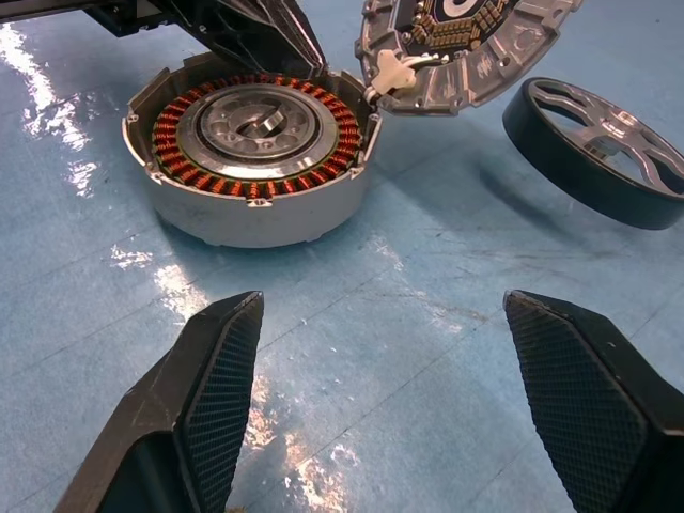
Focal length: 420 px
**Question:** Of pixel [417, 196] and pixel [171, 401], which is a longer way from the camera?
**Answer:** pixel [417, 196]

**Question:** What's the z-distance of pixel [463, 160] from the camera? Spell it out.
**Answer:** twenty centimetres

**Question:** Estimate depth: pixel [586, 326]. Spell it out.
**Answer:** eight centimetres

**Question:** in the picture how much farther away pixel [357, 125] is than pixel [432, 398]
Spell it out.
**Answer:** four centimetres

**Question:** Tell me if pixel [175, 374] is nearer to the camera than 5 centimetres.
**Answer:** no

